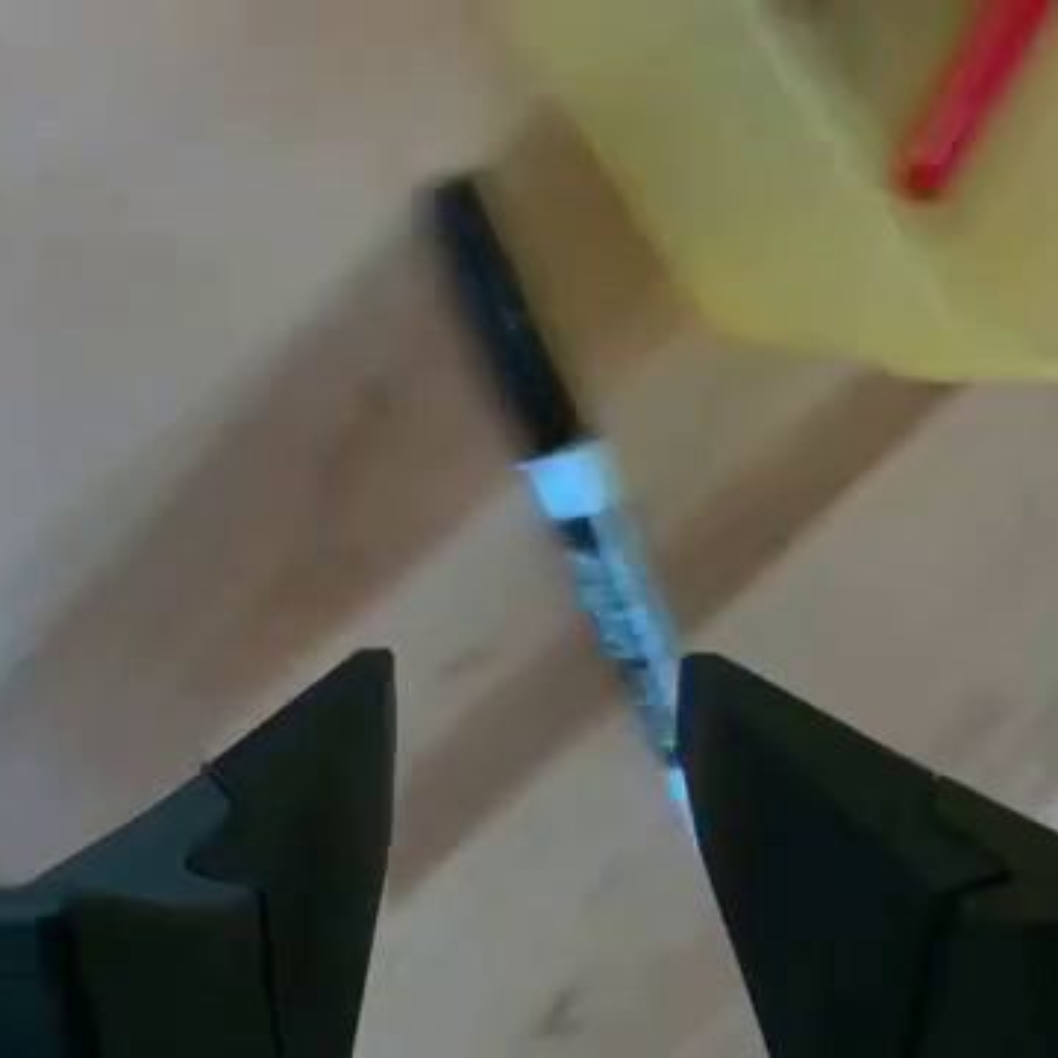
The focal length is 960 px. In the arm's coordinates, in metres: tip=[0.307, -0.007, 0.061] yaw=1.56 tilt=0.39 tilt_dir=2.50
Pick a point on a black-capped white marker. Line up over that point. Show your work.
Black-capped white marker: pixel (562, 501)
Where the gripper would land: (444, 638)
Offset right in the image ~ 0.020 m
Offset up in the image ~ 0.024 m
Image right, in the arm's axes = (cos(yaw), sin(yaw)) = (cos(1.56), sin(1.56)) = (0.011, 1.000)
Image up, in the arm's axes = (-sin(yaw), cos(yaw)) = (-1.000, 0.011)
Move = offset right * image right + offset up * image up = 0.020 * (0.011, 1.000) + 0.024 * (-1.000, 0.011) = (-0.024, 0.020) m
New position = tip + move = (0.307, -0.007) + (-0.024, 0.020) = (0.283, 0.013) m
Length of the move = sqrt((-0.024)**2 + 0.020**2) = 0.031 m
Lined up before moving (within 0.02 m)? 0.031 >= 0.02, so no
